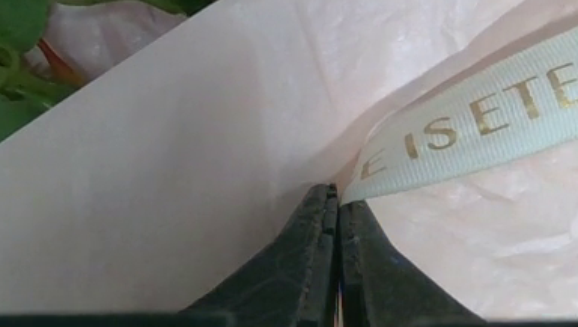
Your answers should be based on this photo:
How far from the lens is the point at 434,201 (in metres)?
0.165

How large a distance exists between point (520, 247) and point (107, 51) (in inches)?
4.62

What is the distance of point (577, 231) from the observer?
0.166 metres

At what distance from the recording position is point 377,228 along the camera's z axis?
0.378 ft

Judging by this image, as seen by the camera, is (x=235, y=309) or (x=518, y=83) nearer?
(x=235, y=309)

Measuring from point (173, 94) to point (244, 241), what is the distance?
3.9 cm

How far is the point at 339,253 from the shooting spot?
4.28 inches

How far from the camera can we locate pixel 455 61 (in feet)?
0.501

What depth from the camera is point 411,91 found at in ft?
0.502

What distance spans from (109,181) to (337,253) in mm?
62

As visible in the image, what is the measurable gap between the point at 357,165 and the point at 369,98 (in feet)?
0.052

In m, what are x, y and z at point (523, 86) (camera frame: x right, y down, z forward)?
(0.056, -0.018, 0.149)

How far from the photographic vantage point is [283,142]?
152mm

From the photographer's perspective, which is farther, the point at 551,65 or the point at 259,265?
the point at 551,65

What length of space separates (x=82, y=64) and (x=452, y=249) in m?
0.105

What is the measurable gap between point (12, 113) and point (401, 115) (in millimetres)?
87

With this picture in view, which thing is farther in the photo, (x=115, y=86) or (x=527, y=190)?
(x=527, y=190)

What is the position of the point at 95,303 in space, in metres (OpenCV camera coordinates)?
(-0.044, 0.032, 0.155)

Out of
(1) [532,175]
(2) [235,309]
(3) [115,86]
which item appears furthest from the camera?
(1) [532,175]

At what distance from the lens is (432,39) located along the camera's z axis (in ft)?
0.498

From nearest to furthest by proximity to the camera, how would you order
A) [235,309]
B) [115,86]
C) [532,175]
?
[235,309] < [115,86] < [532,175]

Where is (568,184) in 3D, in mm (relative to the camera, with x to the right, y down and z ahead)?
(73, 6, 164)

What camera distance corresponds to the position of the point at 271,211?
156 millimetres
